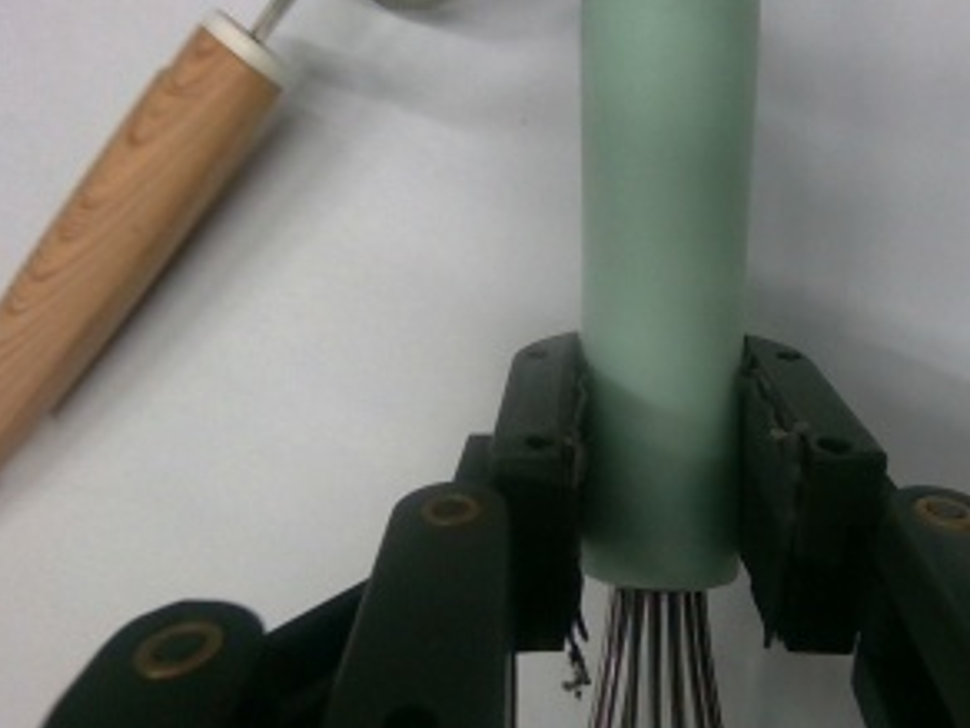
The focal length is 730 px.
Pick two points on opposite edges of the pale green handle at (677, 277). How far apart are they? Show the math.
Actual span ≈ 2.0 cm
Opposite edges: (586, 277), (742, 277)
Span in pixels = 742 - 586 = 156 px
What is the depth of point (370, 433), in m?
0.148
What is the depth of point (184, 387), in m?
0.157
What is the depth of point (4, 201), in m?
0.172
